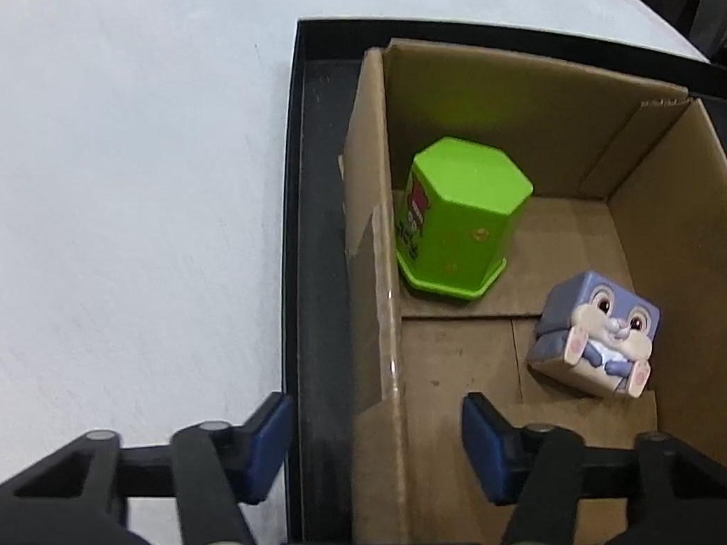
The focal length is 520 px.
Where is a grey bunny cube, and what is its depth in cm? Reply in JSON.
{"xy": [598, 335], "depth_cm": 20.9}
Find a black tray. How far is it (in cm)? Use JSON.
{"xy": [315, 206], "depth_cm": 27.4}
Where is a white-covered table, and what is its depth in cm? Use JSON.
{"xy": [70, 164], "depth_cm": 28.0}
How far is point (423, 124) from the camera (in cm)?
22.8
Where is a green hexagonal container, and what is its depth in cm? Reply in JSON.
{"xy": [458, 220], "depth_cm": 21.1}
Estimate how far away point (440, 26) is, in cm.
29.9
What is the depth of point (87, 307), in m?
0.244
